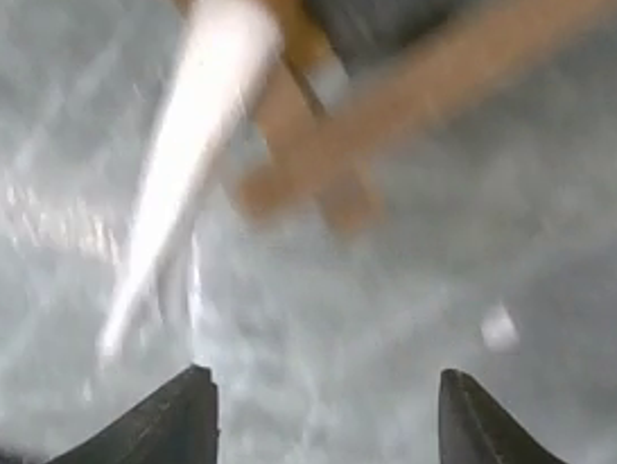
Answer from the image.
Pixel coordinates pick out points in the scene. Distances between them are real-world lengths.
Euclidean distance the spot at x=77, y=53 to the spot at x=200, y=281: 69 millimetres
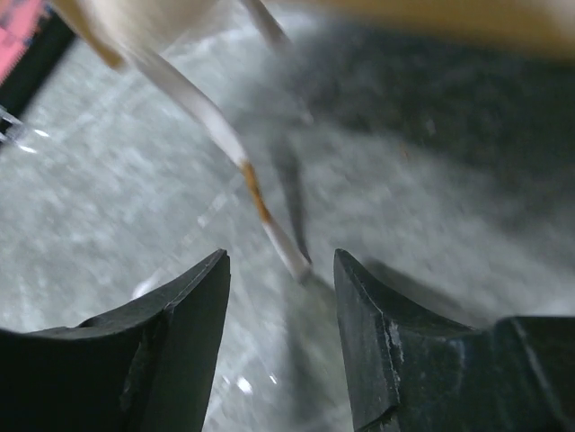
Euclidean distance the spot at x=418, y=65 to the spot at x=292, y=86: 73 millimetres
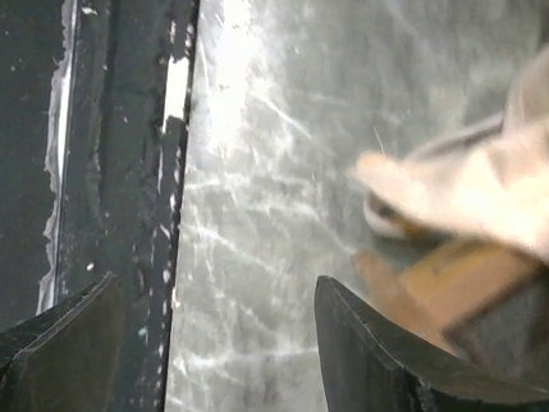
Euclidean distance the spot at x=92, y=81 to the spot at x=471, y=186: 192 millimetres
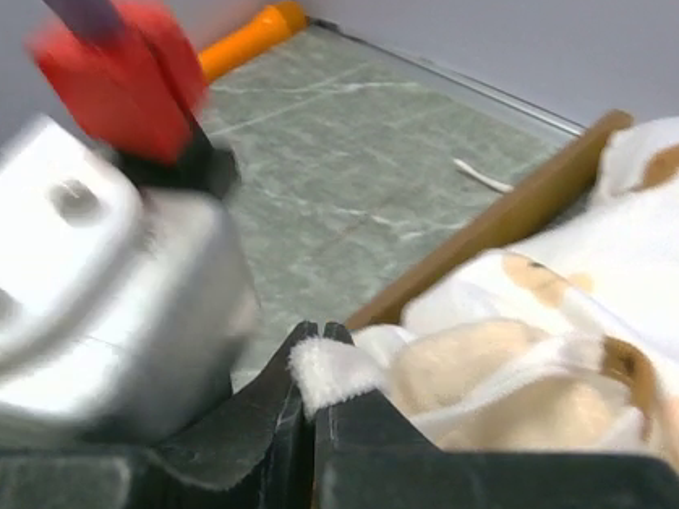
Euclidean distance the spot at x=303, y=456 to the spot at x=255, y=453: 9 millimetres
